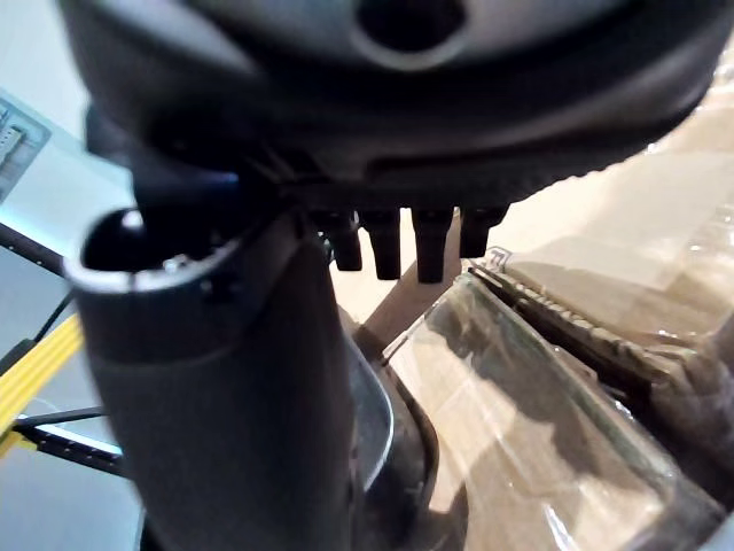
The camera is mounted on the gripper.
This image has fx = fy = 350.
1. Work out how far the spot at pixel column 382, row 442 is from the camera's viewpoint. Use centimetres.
I'd estimate 12.6 cm.
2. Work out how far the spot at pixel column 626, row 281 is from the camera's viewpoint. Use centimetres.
I'd estimate 12.4 cm.
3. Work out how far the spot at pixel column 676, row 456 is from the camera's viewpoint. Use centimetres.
I'd estimate 9.5 cm.
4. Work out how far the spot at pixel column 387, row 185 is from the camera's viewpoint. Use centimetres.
I'd estimate 6.0 cm.
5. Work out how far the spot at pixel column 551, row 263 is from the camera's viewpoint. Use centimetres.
I'd estimate 15.1 cm.
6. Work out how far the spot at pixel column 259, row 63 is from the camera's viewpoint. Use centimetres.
I'd estimate 4.5 cm.
